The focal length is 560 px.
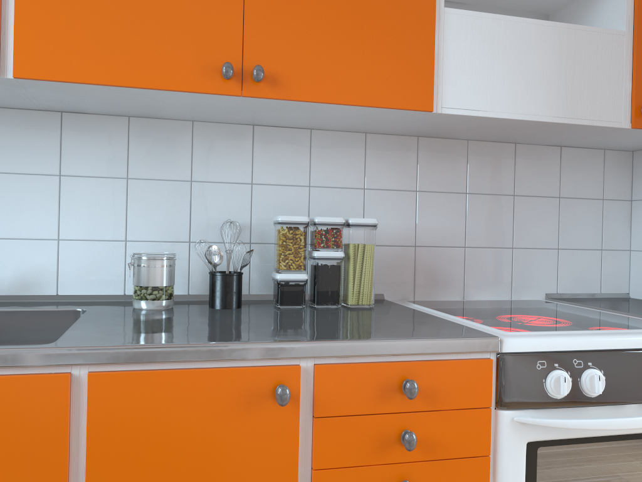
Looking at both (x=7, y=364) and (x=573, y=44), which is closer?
(x=7, y=364)

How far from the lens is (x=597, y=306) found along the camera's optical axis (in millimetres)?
1780

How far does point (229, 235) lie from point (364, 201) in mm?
460

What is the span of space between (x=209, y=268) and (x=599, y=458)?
1068 millimetres

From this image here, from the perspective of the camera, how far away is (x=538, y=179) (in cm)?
199

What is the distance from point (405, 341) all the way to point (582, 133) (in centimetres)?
105

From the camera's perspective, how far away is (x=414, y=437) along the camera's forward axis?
1.13m

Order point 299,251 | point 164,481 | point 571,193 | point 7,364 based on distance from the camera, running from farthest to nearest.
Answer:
point 571,193
point 299,251
point 164,481
point 7,364

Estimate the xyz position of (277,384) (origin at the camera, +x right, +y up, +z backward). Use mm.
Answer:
(-52, -292, -1086)

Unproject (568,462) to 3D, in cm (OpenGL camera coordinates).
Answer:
(59, -51, -125)

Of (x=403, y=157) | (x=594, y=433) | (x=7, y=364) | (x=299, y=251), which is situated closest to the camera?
(x=7, y=364)

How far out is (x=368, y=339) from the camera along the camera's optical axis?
1140 millimetres

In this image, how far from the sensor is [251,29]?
138cm

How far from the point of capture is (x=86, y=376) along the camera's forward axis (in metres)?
1.01

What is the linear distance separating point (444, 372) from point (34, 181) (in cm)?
123

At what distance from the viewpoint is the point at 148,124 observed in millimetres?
1669

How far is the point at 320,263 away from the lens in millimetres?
1583

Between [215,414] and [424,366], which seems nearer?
[215,414]

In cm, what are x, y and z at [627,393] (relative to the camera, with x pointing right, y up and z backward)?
(73, -36, -126)

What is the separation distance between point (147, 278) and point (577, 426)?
1084 millimetres

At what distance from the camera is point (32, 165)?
1594 millimetres

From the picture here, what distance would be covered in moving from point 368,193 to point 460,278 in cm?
44

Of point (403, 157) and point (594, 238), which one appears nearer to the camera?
point (403, 157)
